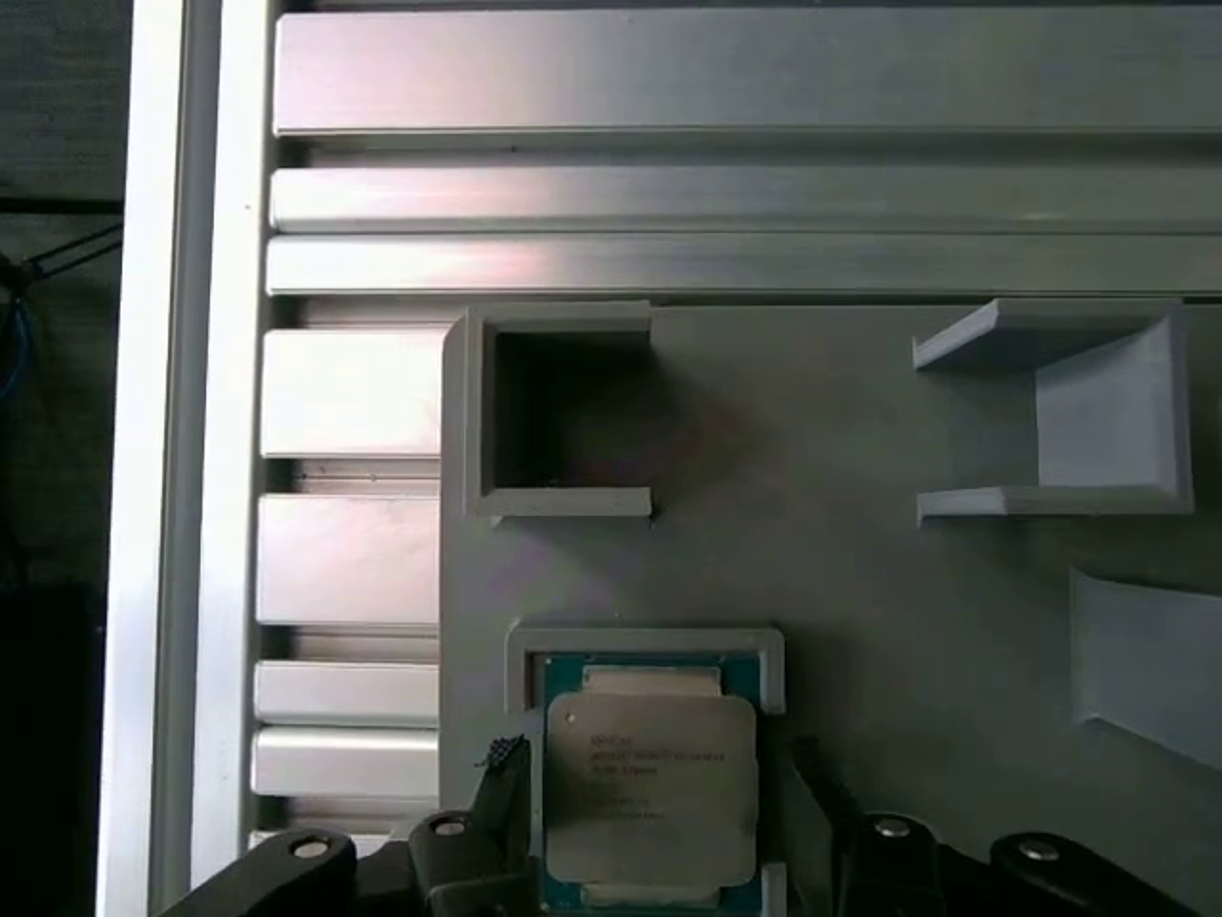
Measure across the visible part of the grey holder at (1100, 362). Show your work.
Real size ≈ 3.8 cm
Edge pixels: (1050, 301), (1055, 515)
Size in the image = √((1055 - 1050)² + (515 - 301)²) = 214 px
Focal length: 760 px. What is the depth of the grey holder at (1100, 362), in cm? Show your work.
Distance = focal length × real size / size in the image = 760 × 3.8 / 214 = 13.5 cm
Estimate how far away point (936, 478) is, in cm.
17.0
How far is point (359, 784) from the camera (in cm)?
17.8
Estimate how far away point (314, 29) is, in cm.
18.8
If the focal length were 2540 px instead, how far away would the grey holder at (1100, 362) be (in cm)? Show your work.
Distance = focal length × real size / size in the image = 2540 × 3.8 / 214 = 45.1 cm
